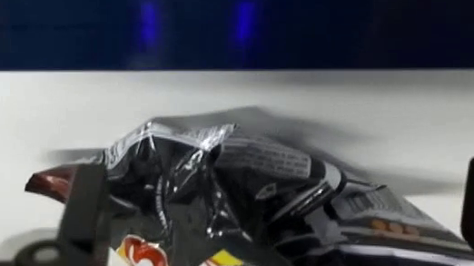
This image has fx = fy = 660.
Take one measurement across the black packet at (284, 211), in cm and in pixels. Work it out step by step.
Physical size ≈ 16.7 cm
Opposite edges: (26, 187), (442, 227)
Apparent size = √((442 - 26)² + (227 - 187)²) = 418 px
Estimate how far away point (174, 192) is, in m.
0.239
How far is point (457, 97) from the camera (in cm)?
24.1
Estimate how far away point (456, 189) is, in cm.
29.2
